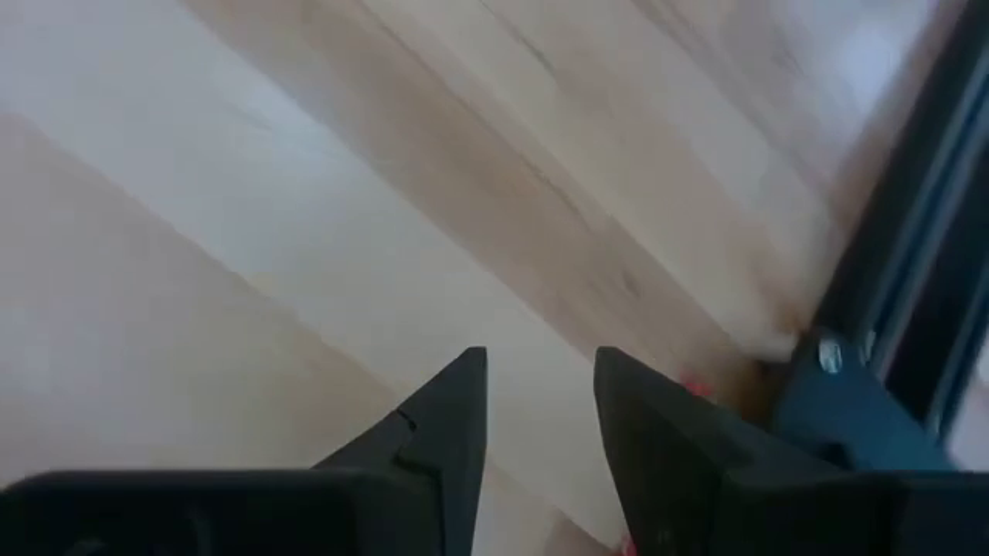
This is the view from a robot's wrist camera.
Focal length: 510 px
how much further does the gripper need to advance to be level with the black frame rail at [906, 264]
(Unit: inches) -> About 4.0 in.
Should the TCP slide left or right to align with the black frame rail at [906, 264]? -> Right, as far as I can tell.
